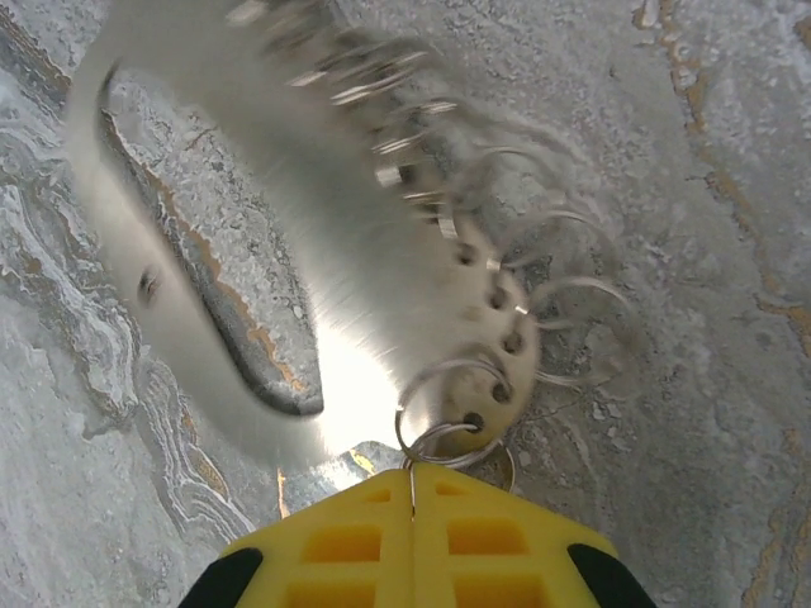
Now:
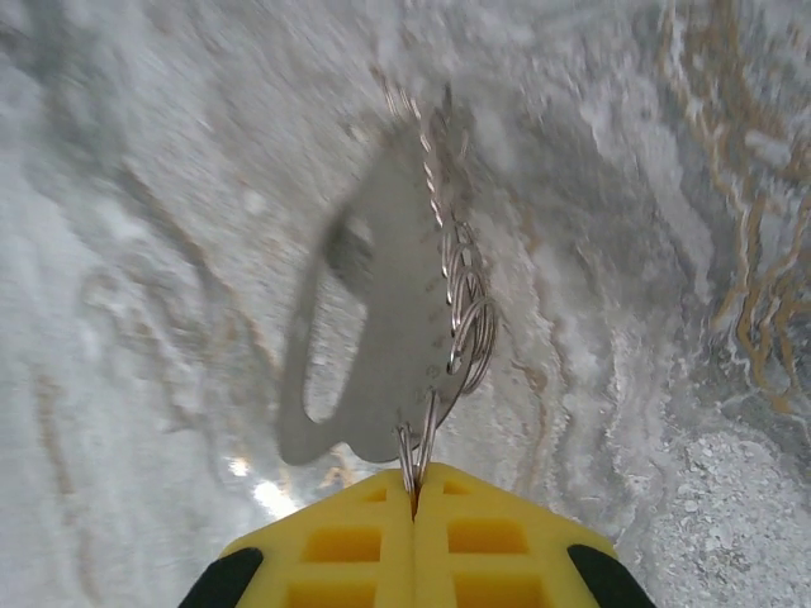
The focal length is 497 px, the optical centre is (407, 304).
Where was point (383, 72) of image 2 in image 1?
out of view
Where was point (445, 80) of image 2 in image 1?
out of view
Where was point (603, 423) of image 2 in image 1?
out of view
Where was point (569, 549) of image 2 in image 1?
on the gripper
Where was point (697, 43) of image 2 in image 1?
out of view
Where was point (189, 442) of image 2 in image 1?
[119, 451]
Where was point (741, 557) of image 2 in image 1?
out of view
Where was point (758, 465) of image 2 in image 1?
out of view
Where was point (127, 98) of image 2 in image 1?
out of view
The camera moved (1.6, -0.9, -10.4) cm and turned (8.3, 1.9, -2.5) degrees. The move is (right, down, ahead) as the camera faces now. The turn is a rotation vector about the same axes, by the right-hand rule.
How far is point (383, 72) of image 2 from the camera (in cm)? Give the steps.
Match in image 1: out of view, so can't triangulate
Estimated depth ≈ 22.1 cm
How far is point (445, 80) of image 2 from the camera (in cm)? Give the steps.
Match in image 1: out of view, so can't triangulate
Estimated depth ≈ 21.2 cm
